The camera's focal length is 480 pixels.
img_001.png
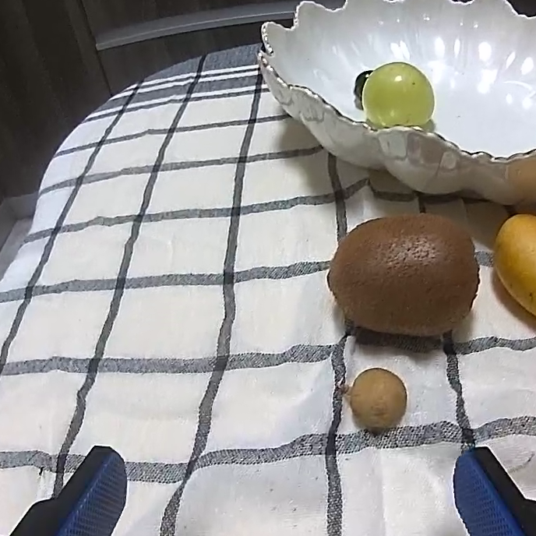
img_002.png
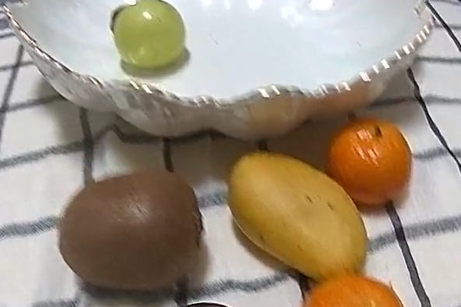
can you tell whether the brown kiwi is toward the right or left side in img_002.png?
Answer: left
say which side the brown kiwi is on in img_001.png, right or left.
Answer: right
